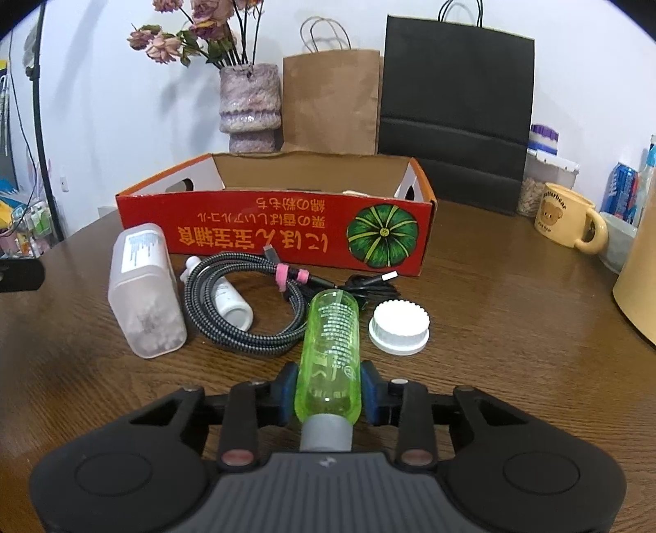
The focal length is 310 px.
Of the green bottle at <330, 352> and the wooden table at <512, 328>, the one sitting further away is the wooden table.
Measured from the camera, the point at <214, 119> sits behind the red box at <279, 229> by 16.1 inches.
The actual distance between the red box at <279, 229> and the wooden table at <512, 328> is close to 8.6 inches.
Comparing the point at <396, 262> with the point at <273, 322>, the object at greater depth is the point at <396, 262>.
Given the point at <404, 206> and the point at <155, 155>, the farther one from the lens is the point at <155, 155>.
